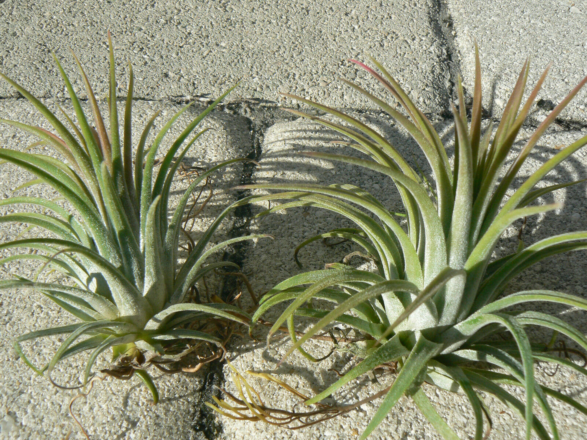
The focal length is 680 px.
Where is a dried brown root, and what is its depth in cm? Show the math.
Pixel: (274, 415)
Edges: (208, 402), (386, 393)
Apparent size = √((386 − 208)² + (402 − 393)²) = 178 px
Real size ≈ 4.8 cm
Depth = focal length × real size / apparent size = 680 × 4.8 / 178 = 18.3 cm
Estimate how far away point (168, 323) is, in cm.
19.0
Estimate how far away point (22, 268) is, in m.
0.218
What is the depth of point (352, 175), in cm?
24.4
